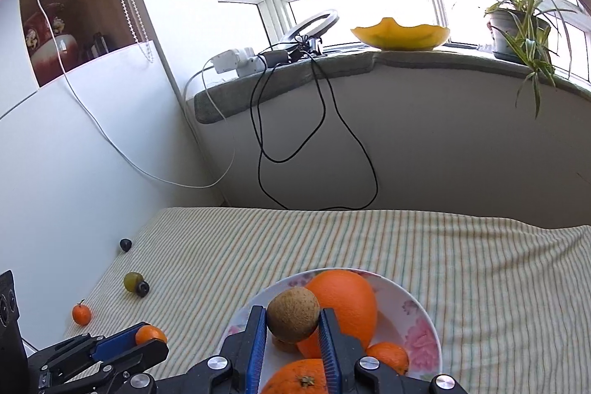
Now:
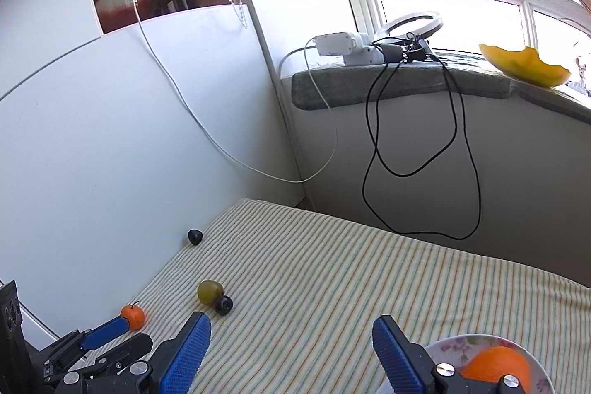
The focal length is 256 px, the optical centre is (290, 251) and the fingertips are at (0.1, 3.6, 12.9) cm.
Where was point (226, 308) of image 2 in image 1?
[144, 290]
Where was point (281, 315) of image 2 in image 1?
[181, 288]
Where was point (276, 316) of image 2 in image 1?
[178, 289]
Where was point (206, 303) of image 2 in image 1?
[130, 290]
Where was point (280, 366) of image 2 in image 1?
[179, 324]
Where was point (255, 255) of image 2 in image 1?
[167, 248]
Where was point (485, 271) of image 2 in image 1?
[354, 222]
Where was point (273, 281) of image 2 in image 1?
[178, 264]
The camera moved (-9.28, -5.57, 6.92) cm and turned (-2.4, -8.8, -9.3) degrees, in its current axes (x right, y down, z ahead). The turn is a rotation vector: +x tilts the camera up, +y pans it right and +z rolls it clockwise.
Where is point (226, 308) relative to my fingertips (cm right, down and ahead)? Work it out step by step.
Same point in image 1: (144, 290)
Lens distortion: significant, but it mostly cancels in the depth
With the camera's turn undone = (144, 290) rotated by (2.4, 8.8, 9.3) degrees = (189, 258)
Shift in y = 258 − 308 = -50 px
Pixels from centre = 258 − 251 = 7 px
Depth = (focal length × move down − pixels from centre × move ahead) ÷ shift = (256 × (-5.57) − 7 × 6.92) ÷ (-50) = (-1425.92 − 48.44) ÷ (-50) = -1474.36 ÷ (-50) = 29.5 cm
Right of the camera ≈ -7.7 cm
Down from the camera ≈ 6.8 cm
Offset = (right, down, depth) − fingertips = (-7.7, 6.8, 29.5) − (0.1, 3.6, 12.9) = (-7.8, 3.2, 16.6) cm
Between the fingers? no
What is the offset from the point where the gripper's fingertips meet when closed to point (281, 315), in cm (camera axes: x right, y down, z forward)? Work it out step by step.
Same point in image 1: (181, 288)
Lens distortion: too large to triangulate
Depth ≈ 28.0 cm
Right of the camera = (x − centre x) × depth ÷ focal length = (281 − 290) × 28.0 ÷ 256 = -1.0 cm
Down from the camera = (y − centre y) × depth ÷ focal length = (315 − 251) × 28.0 ÷ 256 = 7.0 cm
Offset = (right, down, depth) − fingertips = (-1.0, 7.0, 28.0) − (0.1, 3.6, 12.9) = (-1.1, 3.4, 15.1) cm
Between the fingers? no
